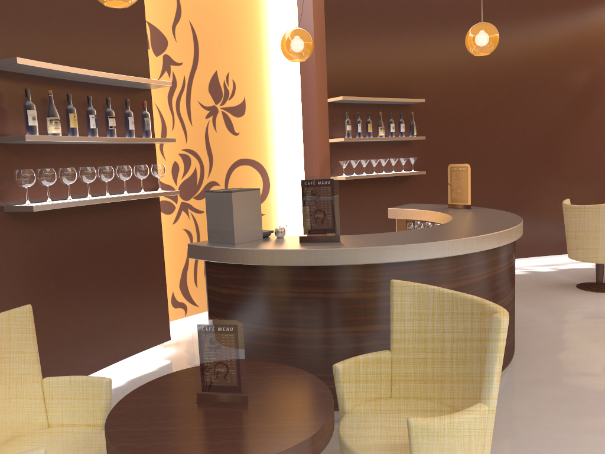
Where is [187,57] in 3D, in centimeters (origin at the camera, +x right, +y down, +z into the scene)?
(-119, -176, 543)

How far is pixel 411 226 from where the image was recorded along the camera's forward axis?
16.5 ft

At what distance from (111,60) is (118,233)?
4.36 feet

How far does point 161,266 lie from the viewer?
4474 millimetres

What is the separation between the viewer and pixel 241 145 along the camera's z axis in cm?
600

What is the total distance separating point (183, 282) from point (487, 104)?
457cm

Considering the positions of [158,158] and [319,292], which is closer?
[319,292]

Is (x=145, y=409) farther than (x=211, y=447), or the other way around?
(x=145, y=409)

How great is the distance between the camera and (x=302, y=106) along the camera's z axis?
7.19 metres

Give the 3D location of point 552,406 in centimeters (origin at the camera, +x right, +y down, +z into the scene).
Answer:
(158, 113, 331)

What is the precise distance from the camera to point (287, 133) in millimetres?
6490

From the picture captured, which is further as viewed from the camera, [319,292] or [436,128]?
[436,128]

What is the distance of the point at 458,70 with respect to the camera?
679 centimetres

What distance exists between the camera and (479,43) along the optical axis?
15.4 feet

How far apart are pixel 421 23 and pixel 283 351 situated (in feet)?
16.1

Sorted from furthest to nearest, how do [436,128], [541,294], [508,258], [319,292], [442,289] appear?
[436,128] > [541,294] > [508,258] > [319,292] > [442,289]

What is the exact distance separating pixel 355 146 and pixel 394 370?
3.99 m

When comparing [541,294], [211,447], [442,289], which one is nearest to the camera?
[211,447]

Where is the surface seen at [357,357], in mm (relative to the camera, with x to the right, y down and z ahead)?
(262, 619, 2489)

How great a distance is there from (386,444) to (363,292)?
1.10m

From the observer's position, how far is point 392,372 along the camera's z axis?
2529mm

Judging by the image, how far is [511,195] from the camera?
7.25 m

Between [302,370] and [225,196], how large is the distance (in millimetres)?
1381
